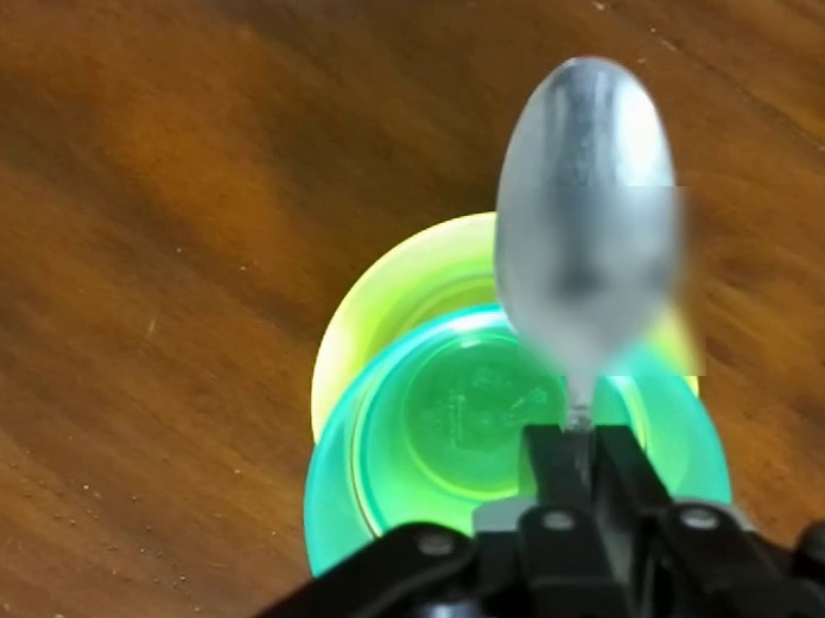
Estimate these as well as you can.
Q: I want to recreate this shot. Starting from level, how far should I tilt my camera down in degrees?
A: 88 degrees
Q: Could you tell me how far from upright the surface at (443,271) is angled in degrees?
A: 56 degrees
